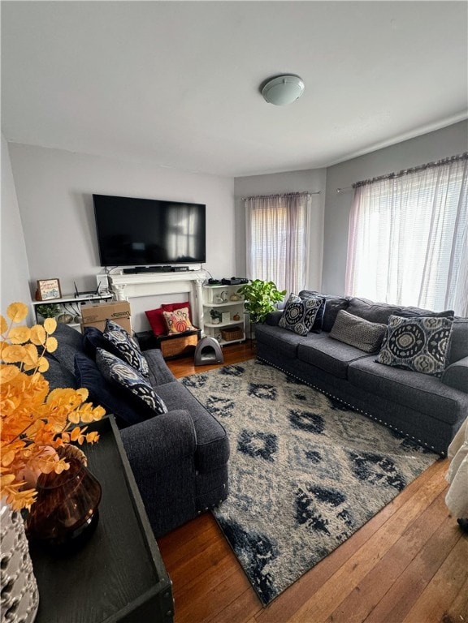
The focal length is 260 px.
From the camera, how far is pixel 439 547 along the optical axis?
3.97 feet

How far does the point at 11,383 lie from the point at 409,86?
277 cm

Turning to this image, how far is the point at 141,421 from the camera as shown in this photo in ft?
4.22

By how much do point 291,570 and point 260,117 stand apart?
117 inches

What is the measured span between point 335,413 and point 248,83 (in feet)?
8.39

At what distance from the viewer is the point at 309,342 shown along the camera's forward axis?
8.65 feet

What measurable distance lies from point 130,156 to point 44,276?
1709mm

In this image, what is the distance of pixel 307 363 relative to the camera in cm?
259

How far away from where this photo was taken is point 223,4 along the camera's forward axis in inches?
46.7

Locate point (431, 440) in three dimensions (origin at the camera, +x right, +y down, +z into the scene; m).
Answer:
(1.33, 0.87, 1.75)

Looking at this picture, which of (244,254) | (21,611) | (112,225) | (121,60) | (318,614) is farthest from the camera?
(244,254)

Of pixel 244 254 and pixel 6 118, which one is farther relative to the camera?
pixel 244 254

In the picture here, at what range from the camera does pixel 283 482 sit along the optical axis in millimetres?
1554

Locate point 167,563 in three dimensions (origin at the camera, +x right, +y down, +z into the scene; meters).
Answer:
(-0.30, 1.13, 1.17)

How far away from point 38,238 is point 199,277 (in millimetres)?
1893

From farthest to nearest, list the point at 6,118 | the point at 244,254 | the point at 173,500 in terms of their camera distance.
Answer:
the point at 244,254 > the point at 6,118 > the point at 173,500

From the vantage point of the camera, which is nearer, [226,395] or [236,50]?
[236,50]

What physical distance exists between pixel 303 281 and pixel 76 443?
3.49 m

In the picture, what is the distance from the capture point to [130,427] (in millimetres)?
1190

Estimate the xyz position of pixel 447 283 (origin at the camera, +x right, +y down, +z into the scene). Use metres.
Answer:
(2.08, -0.27, 2.53)

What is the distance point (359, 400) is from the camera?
2160mm

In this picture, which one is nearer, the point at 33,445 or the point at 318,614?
the point at 33,445

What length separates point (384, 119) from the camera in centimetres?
234
